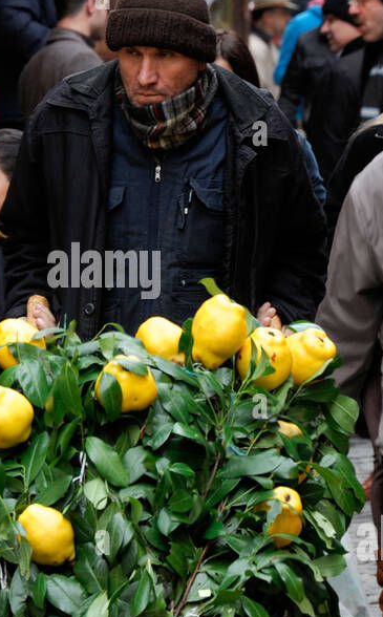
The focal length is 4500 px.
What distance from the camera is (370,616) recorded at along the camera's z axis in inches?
624

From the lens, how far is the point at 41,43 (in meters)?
21.1

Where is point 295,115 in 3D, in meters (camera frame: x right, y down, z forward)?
(0.63, -1.17, 27.47)

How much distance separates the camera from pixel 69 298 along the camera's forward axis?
10.2m

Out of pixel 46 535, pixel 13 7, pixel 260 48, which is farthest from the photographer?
pixel 260 48

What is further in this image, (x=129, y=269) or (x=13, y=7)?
(x=13, y=7)

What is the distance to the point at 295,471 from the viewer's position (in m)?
9.00

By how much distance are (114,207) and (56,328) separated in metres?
0.93

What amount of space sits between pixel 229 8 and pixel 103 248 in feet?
68.3

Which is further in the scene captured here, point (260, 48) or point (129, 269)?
point (260, 48)

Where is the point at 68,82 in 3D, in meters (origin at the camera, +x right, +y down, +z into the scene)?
(-0.29, -0.53, 10.47)

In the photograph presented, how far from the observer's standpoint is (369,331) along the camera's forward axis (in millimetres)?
12418

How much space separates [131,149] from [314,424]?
107cm

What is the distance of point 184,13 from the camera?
32.7 feet

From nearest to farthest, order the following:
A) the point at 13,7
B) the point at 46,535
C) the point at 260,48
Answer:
the point at 46,535, the point at 13,7, the point at 260,48

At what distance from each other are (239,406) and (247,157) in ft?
3.80

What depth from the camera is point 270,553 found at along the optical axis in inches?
350

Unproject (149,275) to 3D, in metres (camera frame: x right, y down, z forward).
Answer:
(-0.10, -0.07, 10.21)

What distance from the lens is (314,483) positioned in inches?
364

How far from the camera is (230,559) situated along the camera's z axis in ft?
29.5

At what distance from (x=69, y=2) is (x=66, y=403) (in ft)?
34.5

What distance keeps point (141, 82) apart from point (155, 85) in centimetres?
3
